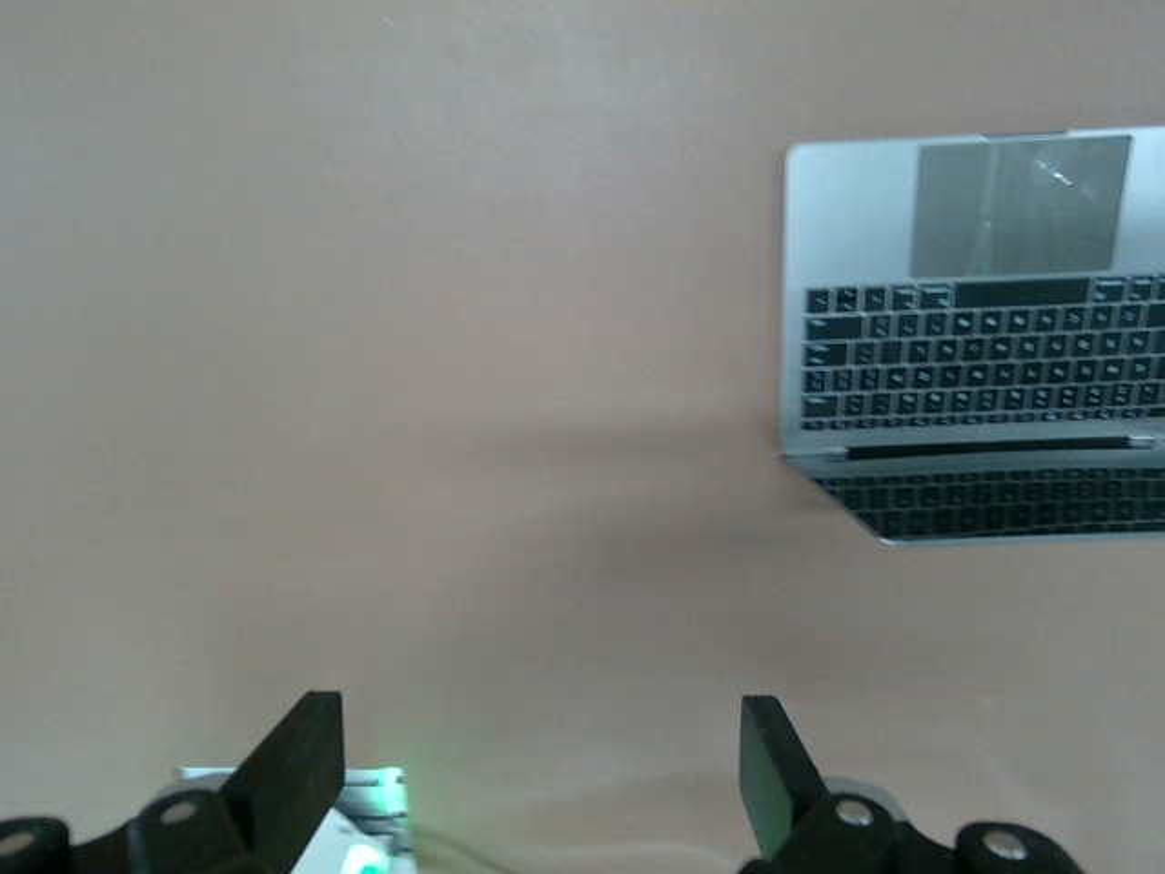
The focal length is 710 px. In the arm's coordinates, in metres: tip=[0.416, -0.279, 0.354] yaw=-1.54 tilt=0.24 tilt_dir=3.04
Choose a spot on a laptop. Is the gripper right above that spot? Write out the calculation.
Laptop: pixel (983, 339)
Where the gripper would land: (588, 373)
Gap right in the picture ≈ 0.273 m
Gap up in the picture ≈ 0.022 m
Picture right, in the arm's axes = (cos(yaw), sin(yaw)) = (cos(-1.54), sin(-1.54)) = (0.031, -1.000)
Picture up, in the arm's axes = (-sin(yaw), cos(yaw)) = (1.000, 0.031)
Move = gap right * picture right + gap up * picture up = 0.273 * (0.031, -1.000) + 0.022 * (1.000, 0.031) = (0.030, -0.272) m
Target = tip + move = (0.416, -0.279) + (0.030, -0.272) = (0.446, -0.551) m
Distance to move = sqrt(0.030^2 + (-0.272)^2) = 0.274 m
Lined up (within 0.02 m)? 0.274 >= 0.02, so no
